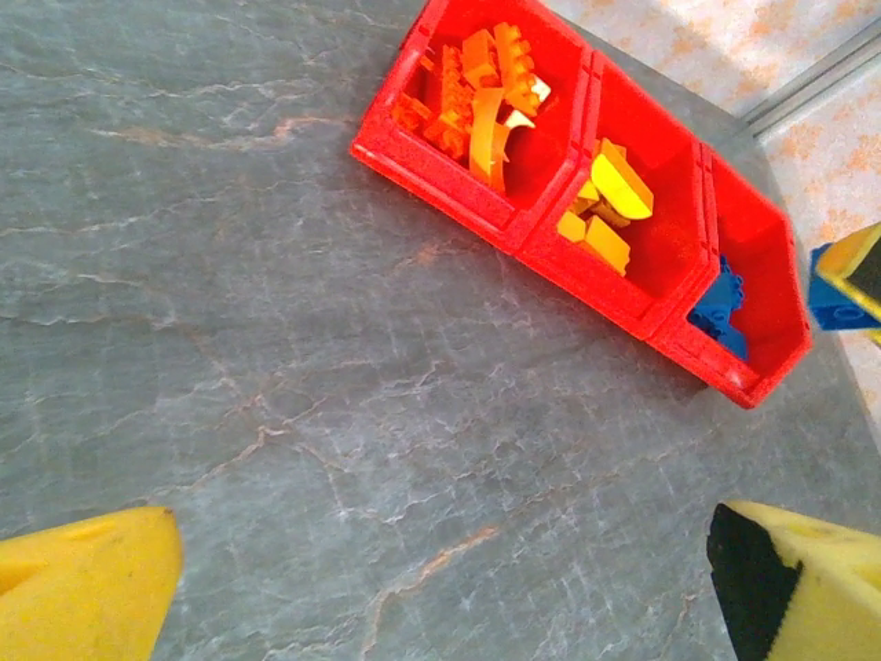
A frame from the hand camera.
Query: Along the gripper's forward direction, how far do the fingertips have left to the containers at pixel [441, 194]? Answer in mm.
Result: 257 mm
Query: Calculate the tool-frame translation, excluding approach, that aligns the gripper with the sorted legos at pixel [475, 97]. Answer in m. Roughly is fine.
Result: 0.02 m to the right / 0.06 m up
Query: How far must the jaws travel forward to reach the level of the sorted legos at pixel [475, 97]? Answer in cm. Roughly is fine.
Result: 31 cm
